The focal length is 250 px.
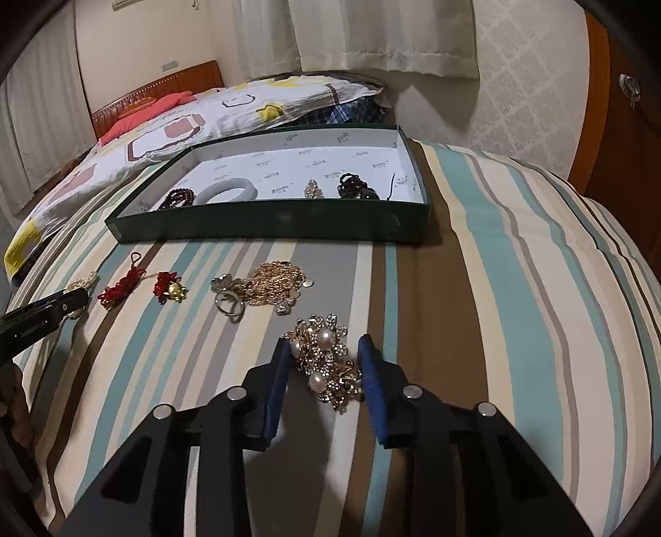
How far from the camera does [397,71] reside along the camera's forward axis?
2.097 feet

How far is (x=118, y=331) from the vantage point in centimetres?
14.7

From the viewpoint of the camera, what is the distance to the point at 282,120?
652 millimetres

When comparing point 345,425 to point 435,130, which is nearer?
point 345,425

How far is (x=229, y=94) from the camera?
31.14 inches

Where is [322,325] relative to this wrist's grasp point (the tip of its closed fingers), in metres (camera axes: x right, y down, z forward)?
(-0.001, -0.014, 0.004)

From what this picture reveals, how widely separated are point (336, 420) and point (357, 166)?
0.847 ft

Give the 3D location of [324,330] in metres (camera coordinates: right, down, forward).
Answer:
(0.001, 0.023, 0.122)

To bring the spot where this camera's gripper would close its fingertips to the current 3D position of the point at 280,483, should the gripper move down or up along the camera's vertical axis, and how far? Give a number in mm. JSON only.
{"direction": "down", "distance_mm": 53}

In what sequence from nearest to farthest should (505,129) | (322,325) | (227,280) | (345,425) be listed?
(345,425)
(322,325)
(227,280)
(505,129)

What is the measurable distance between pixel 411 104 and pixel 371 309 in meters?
0.913

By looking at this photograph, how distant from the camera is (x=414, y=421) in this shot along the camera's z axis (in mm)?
66

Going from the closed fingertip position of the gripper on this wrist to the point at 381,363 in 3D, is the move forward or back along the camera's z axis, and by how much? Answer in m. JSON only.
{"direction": "back", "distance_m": 0.034}

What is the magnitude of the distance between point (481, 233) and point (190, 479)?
258mm

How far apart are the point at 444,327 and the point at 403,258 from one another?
5.8 cm

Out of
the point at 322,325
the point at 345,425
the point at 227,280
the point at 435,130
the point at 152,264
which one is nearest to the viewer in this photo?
the point at 345,425

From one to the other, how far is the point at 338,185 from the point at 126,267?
23.2 centimetres

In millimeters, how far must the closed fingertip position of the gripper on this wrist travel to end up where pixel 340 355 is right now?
14

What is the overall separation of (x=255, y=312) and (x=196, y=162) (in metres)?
0.346

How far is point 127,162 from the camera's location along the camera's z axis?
1.580 ft

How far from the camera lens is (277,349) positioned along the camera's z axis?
4.16 inches

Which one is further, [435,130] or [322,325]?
[435,130]

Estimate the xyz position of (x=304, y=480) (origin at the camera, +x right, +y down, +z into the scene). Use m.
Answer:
(-0.008, 0.087, 0.087)

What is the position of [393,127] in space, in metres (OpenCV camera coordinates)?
(0.094, -0.208, 0.281)

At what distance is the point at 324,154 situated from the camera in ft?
0.988

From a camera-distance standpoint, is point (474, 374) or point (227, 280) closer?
point (474, 374)

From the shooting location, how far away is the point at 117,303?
0.543 feet
